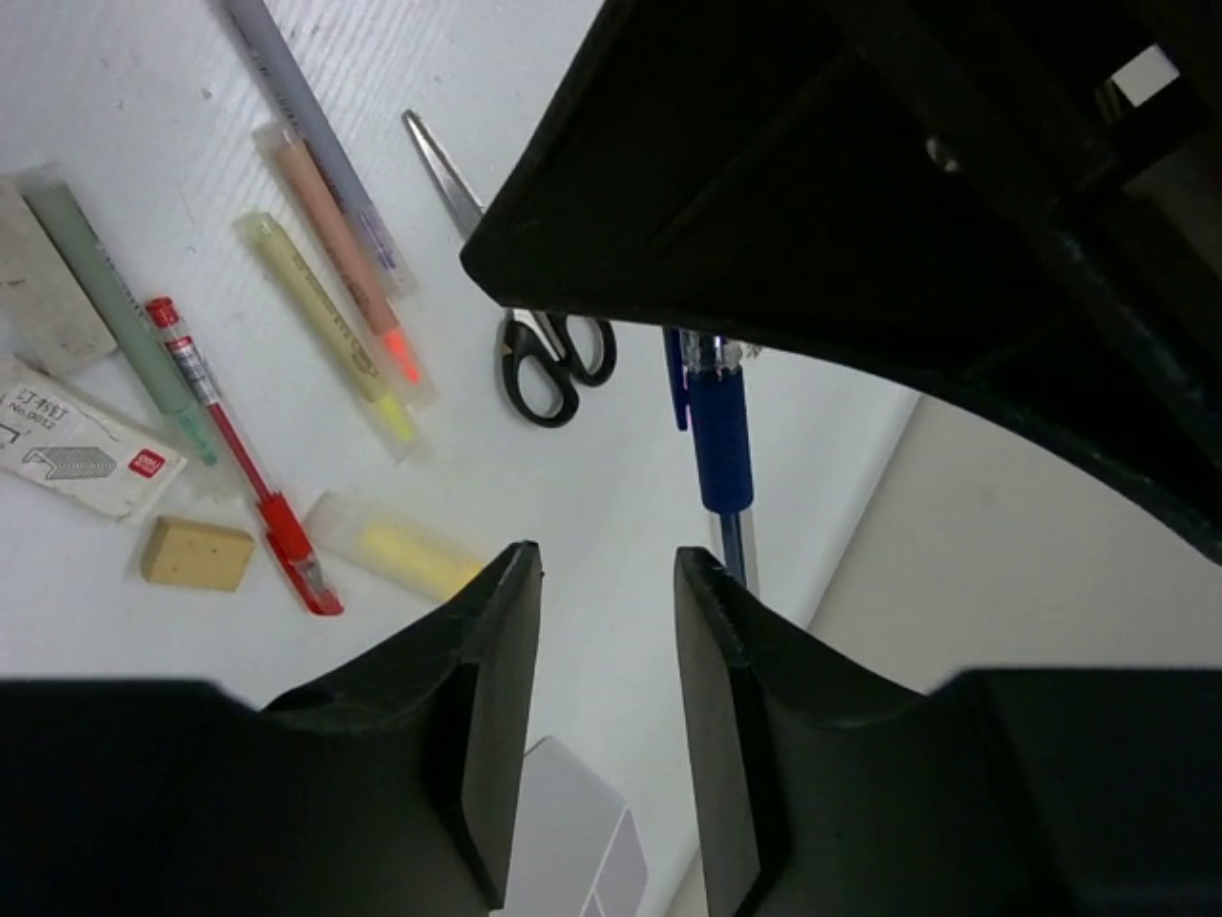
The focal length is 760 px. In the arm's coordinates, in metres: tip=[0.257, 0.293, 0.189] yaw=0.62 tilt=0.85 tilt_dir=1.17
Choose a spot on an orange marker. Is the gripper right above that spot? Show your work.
Orange marker: pixel (287, 148)
Where the gripper would land: (256, 356)
Offset right in the image ≈ 0.021 m
Offset up in the image ≈ 0.070 m
Image right, in the arm's axes = (cos(yaw), sin(yaw)) = (cos(0.62), sin(0.62)) = (0.814, 0.581)
Image up, in the arm's axes = (-sin(yaw), cos(yaw)) = (-0.581, 0.814)
Move = offset right × image right + offset up × image up = 0.021 × (0.814, 0.581) + 0.070 × (-0.581, 0.814) = (-0.024, 0.069) m
Goal = tip + move = (0.257, 0.293) + (-0.024, 0.069) = (0.233, 0.362) m
Length of the move = √((-0.024)² + 0.069²) = 0.073 m
Lined up (within 0.02 m)? 0.073 ≥ 0.02, so no
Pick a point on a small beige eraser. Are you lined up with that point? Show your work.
Small beige eraser: pixel (197, 554)
Where the gripper would land: (256, 356)
Offset right in the image ≈ -0.038 m
Offset up in the image ≈ -0.064 m
Image right, in the arm's axes = (cos(yaw), sin(yaw)) = (cos(0.62), sin(0.62)) = (0.814, 0.581)
Image up, in the arm's axes = (-sin(yaw), cos(yaw)) = (-0.581, 0.814)
Move = offset right × image right + offset up × image up = -0.038 × (0.814, 0.581) + (-0.064) × (-0.581, 0.814) = (0.006, -0.074) m
Goal = tip + move = (0.257, 0.293) + (0.006, -0.074) = (0.263, 0.219) m
Length of the move = √(0.006² + (-0.074)²) = 0.074 m
Lined up (within 0.02 m)? 0.074 ≥ 0.02, so no
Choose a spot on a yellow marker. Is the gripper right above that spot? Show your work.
Yellow marker: pixel (264, 234)
Where the gripper would land: (256, 356)
Offset right in the image ≈ 0.009 m
Offset up in the image ≈ 0.043 m
Image right, in the arm's axes = (cos(yaw), sin(yaw)) = (cos(0.62), sin(0.62)) = (0.814, 0.581)
Image up, in the arm's axes = (-sin(yaw), cos(yaw)) = (-0.581, 0.814)
Move = offset right × image right + offset up × image up = 0.009 × (0.814, 0.581) + 0.043 × (-0.581, 0.814) = (-0.018, 0.040) m
Goal = tip + move = (0.257, 0.293) + (-0.018, 0.040) = (0.239, 0.333) m
Length of the move = √((-0.018)² + 0.040²) = 0.044 m
Lined up (within 0.02 m)? 0.044 ≥ 0.02, so no
